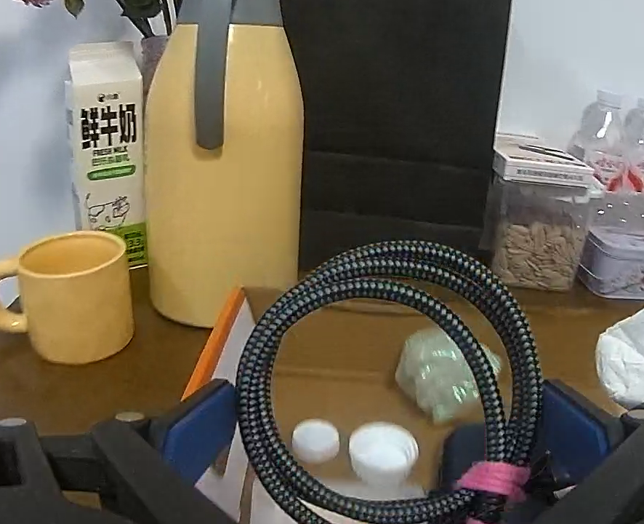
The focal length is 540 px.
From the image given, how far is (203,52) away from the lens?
1.122ft

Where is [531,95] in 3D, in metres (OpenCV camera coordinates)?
(0.255, -0.206, 0.613)

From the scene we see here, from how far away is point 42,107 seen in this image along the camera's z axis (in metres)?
0.660

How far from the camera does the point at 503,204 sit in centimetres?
54.3

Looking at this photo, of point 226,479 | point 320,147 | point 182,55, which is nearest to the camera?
point 226,479

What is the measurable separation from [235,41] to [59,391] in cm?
29.2

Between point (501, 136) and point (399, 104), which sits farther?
point (501, 136)

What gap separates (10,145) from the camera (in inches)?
26.90

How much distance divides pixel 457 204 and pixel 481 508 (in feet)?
1.484

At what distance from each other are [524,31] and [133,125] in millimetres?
460

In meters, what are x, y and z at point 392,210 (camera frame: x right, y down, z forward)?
(0.073, -0.054, 0.562)

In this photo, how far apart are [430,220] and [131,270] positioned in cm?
32.3

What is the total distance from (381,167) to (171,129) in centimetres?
23.0

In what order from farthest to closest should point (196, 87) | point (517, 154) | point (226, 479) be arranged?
point (517, 154) > point (196, 87) > point (226, 479)

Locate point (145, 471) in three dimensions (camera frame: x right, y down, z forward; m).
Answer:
(-0.029, 0.033, 0.079)

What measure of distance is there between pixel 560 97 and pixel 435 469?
0.503m

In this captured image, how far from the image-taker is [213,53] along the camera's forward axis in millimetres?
343

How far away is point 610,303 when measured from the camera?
0.548 metres

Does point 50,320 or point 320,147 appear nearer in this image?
point 50,320

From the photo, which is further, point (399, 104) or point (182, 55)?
point (399, 104)

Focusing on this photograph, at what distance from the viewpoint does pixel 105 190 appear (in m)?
0.514

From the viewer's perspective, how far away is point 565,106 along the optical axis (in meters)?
0.614

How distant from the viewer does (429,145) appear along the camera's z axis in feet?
1.756
